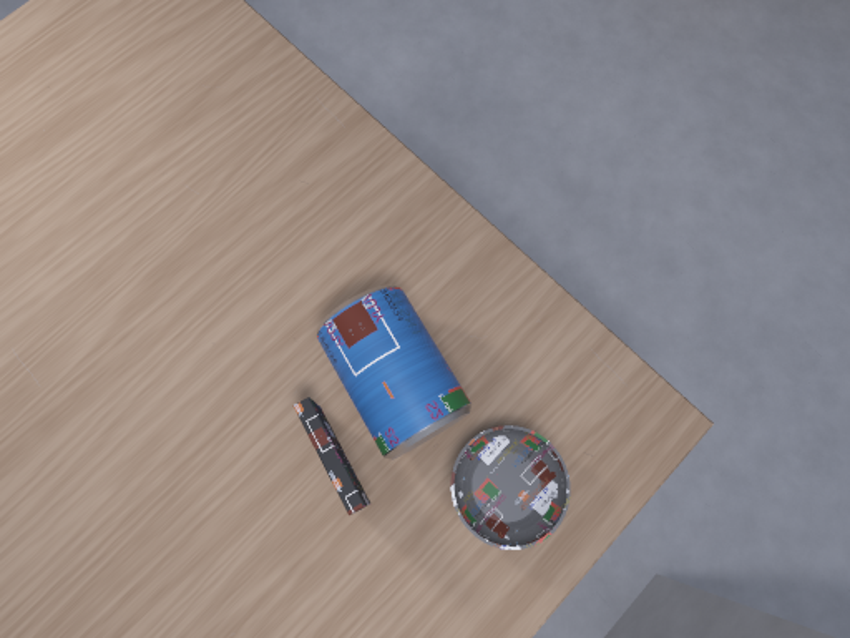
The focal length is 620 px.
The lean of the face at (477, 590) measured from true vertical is 90 degrees.
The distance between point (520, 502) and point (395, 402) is 5.3 inches.
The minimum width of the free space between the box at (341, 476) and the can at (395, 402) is 1.0 inches.
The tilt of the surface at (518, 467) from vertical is 90 degrees.
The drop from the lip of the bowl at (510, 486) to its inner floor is 0.9 inches.
